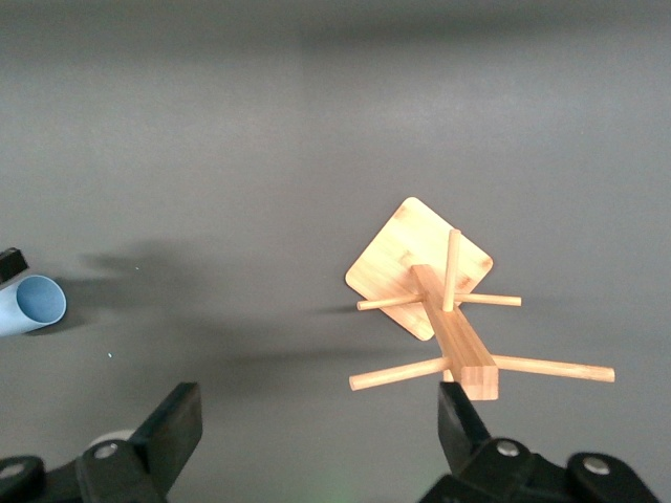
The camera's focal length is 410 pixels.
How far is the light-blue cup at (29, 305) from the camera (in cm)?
59.9
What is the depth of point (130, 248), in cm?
62.6
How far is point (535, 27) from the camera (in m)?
0.541
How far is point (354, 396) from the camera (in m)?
0.640
